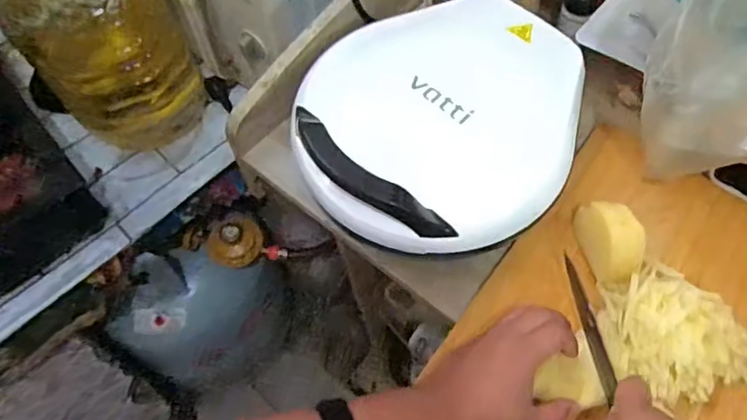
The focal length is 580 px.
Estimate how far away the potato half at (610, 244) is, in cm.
54.4
